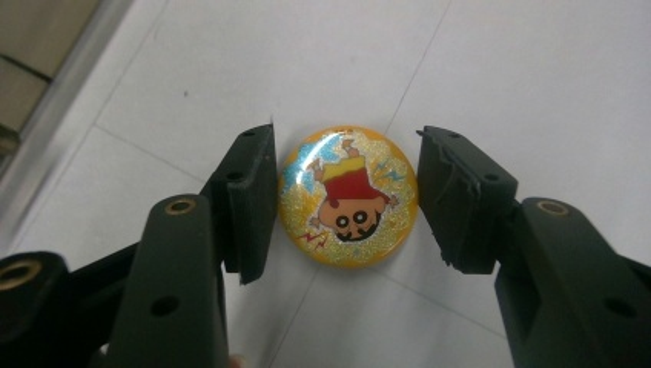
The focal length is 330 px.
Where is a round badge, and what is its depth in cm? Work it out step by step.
Pixel: (349, 190)
Edges: (348, 126), (348, 266)
Size in the image = 266 − 126 = 140 px
Physical size ≈ 4.0 cm
Depth = focal length × physical size / size in the image = 330 × 4.0 / 140 = 9.4 cm
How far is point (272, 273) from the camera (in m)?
0.112
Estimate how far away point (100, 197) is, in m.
0.114
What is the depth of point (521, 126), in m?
0.118
